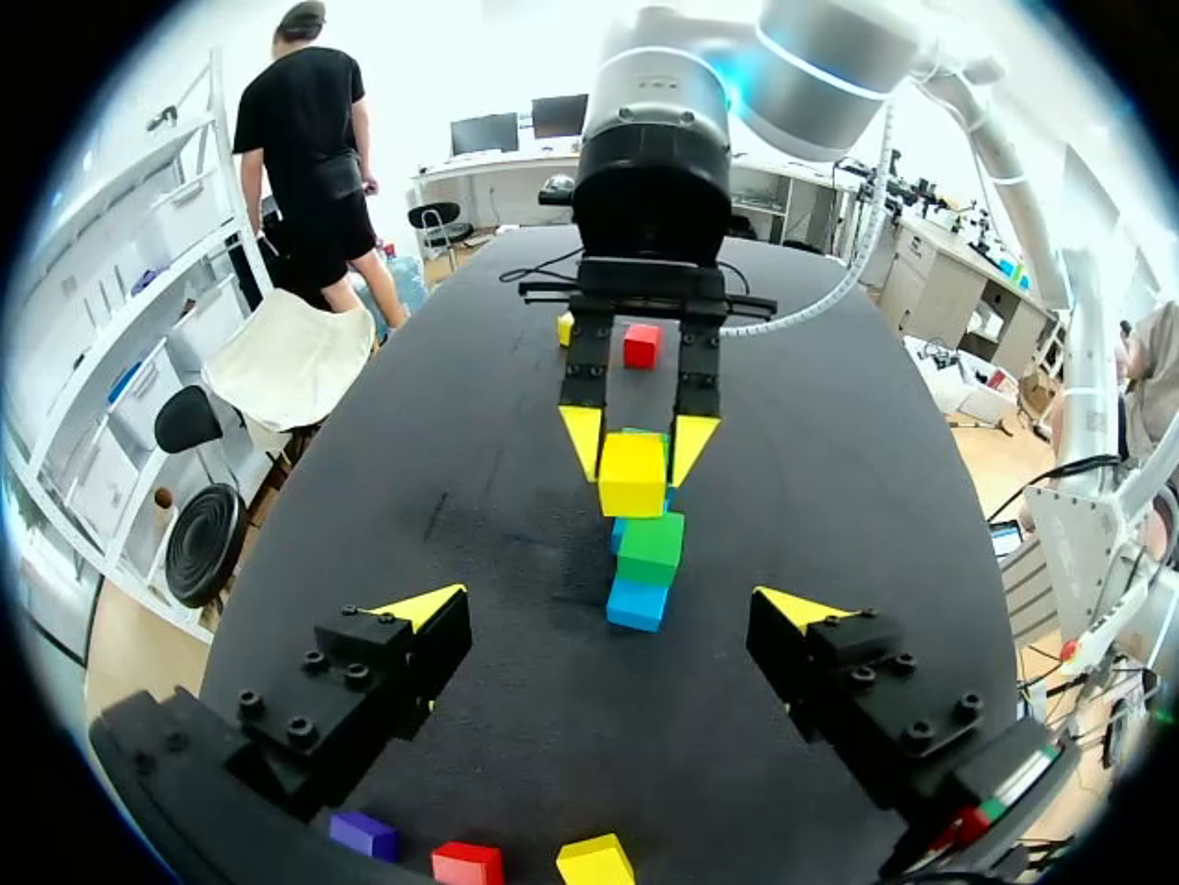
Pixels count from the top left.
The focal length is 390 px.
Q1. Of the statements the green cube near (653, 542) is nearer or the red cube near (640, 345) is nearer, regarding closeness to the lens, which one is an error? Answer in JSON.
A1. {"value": "the red cube is nearer"}

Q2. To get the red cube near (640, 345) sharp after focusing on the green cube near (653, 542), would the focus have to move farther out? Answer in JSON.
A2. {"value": "yes"}

